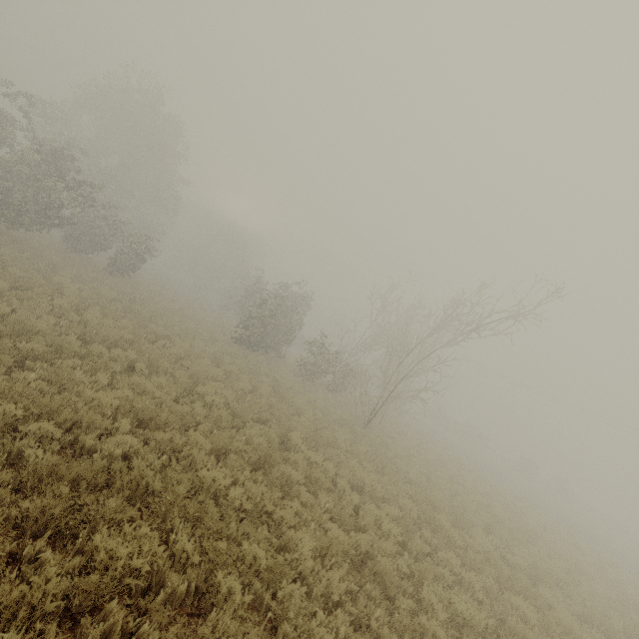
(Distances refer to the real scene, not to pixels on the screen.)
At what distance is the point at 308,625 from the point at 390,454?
11.8 m

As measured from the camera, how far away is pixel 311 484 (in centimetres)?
837

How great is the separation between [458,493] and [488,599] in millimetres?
9060

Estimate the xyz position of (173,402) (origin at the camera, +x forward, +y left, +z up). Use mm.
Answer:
(8578, 3927, -2238)

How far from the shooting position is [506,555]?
1090 centimetres

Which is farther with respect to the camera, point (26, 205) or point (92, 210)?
point (92, 210)

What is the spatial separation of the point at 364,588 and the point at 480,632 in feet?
9.54

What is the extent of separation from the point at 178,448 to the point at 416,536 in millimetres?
6600

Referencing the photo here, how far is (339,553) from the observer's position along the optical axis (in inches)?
230

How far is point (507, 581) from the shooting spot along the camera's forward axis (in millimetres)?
9422

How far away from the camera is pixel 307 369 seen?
2312cm

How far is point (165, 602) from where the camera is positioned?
3871mm

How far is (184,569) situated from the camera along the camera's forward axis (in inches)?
169

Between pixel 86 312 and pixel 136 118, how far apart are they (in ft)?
91.2

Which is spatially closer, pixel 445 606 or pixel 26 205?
pixel 445 606

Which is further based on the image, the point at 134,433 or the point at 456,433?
the point at 456,433

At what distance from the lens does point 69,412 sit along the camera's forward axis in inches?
239

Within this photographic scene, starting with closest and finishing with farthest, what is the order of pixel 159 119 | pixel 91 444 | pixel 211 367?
pixel 91 444 → pixel 211 367 → pixel 159 119

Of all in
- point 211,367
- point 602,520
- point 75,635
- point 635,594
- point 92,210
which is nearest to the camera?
point 75,635

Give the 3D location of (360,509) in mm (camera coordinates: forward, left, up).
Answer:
(8805, -1142, -5242)
